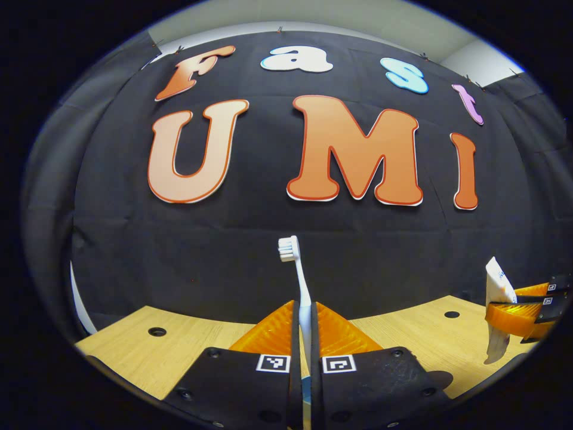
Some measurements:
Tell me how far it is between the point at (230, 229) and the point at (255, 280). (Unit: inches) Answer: Roughly 6.4 in
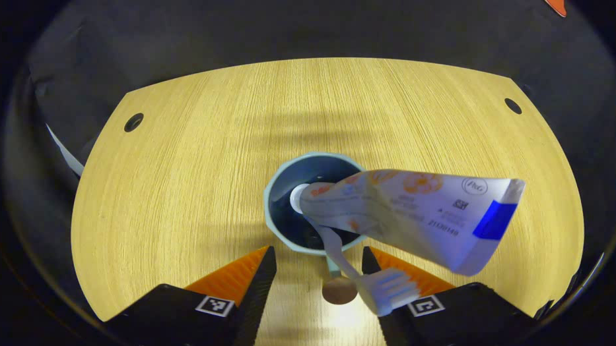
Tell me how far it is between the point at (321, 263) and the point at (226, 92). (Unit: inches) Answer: Roughly 14.9 in
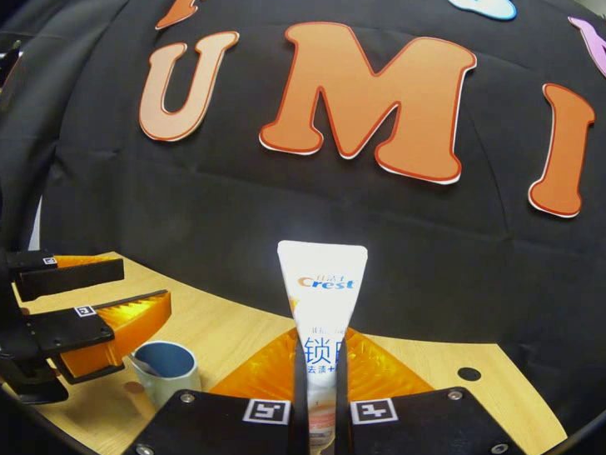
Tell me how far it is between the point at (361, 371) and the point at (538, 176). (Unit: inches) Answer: Roughly 19.4 in
